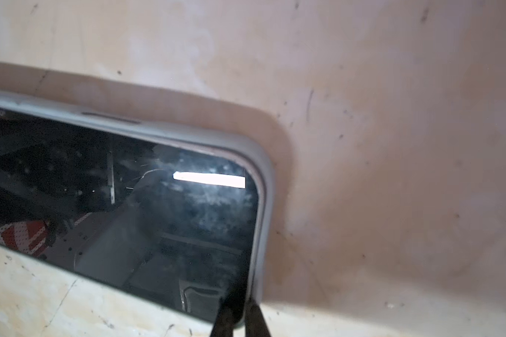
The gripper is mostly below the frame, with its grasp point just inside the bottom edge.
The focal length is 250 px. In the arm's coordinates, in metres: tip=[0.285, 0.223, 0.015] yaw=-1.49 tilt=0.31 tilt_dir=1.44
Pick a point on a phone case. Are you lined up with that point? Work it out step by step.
Phone case: at (265, 199)
Spot straight below the gripper: (244, 301)
Offset right in the picture ≈ 0.008 m
Offset up in the picture ≈ 0.048 m
Picture right, in the arm's axes = (cos(yaw), sin(yaw)) = (cos(-1.49), sin(-1.49)) = (0.081, -0.997)
Picture up, in the arm's axes = (-sin(yaw), cos(yaw)) = (0.997, 0.081)
Move = offset right * picture right + offset up * picture up = 0.008 * (0.081, -0.997) + 0.048 * (0.997, 0.081) = (0.049, -0.004) m
New position = tip + move = (0.285, 0.223) + (0.049, -0.004) = (0.334, 0.219) m
Distance to move = sqrt(0.049^2 + (-0.004)^2) = 0.049 m
Lined up (within 0.02 m)? 0.049 >= 0.02, so no
